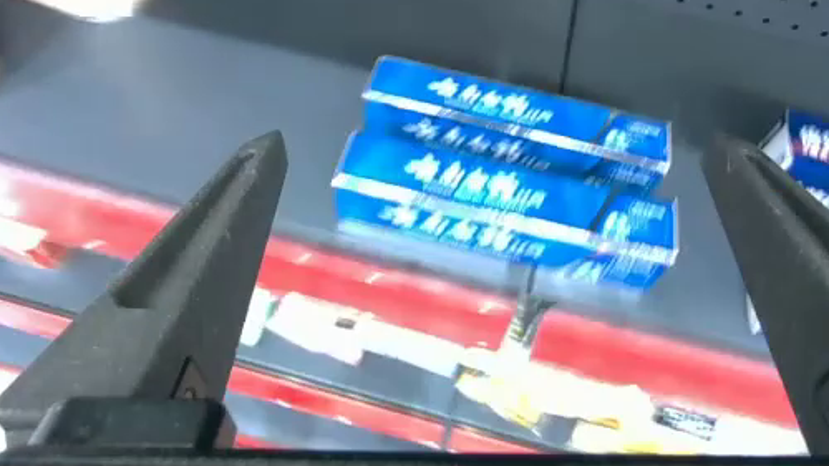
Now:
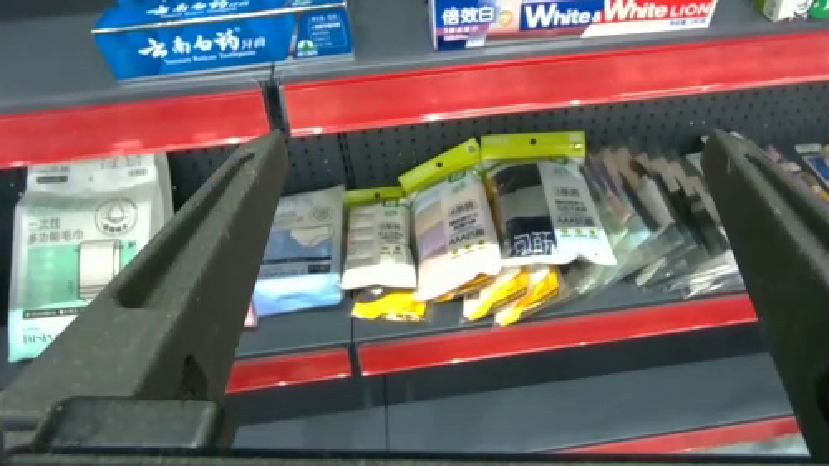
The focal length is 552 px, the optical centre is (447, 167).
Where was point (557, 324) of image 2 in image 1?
out of view
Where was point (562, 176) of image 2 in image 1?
hidden
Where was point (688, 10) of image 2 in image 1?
out of view
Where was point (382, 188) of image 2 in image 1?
hidden
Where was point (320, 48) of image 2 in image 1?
[606, 275]
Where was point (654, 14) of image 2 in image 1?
out of view
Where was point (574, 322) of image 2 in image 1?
out of view
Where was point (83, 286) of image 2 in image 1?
hidden
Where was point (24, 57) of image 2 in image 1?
[231, 114]
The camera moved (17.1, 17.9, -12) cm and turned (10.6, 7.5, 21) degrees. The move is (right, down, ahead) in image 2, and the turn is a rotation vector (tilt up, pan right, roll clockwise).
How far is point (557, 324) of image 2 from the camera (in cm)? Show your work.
Same point in image 1: out of view, so can't triangulate
Estimated depth ~ 68.6 cm
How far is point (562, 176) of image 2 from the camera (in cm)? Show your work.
Same point in image 1: hidden, so can't triangulate
Estimated depth ~ 75.4 cm
